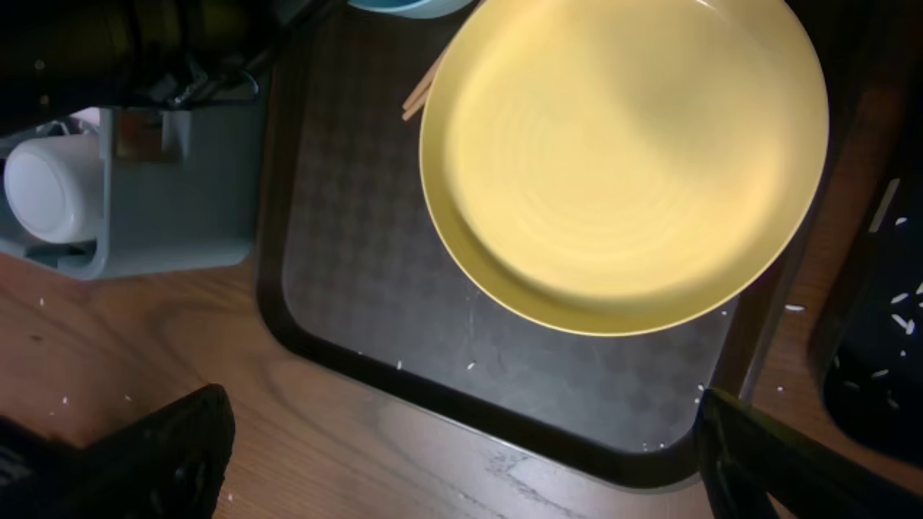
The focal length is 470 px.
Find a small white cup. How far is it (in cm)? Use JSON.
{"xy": [52, 173], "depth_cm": 24.0}
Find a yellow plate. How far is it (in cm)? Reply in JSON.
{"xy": [623, 139], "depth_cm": 23.7}
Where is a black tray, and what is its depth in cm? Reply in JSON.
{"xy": [372, 307], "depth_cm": 30.3}
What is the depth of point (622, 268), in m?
0.243
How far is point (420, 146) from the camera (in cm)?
25.3
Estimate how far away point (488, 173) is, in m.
0.259
